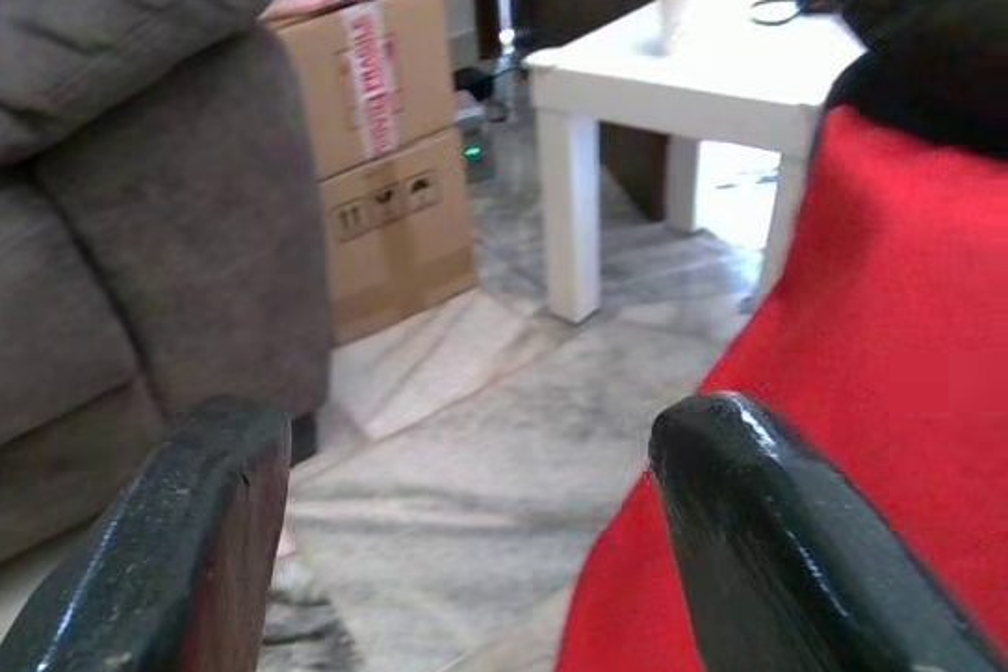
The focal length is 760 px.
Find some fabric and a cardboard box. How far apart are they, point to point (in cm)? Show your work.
Fabric: at (873, 346), depth ≈ 28.0 cm
Cardboard box: at (400, 216), depth ≈ 95.7 cm
Difference in the image plane ≈ 27.4 cm
Depth difference = 95.7 - 28.0 = 67.7 cm
Total distance = sqrt(difference in the image plane^2 + depth difference^2) = sqrt(27.4^2 + 67.7^2) = 73.0 cm
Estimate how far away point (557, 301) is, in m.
0.968
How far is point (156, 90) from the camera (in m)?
0.568
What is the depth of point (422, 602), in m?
0.702
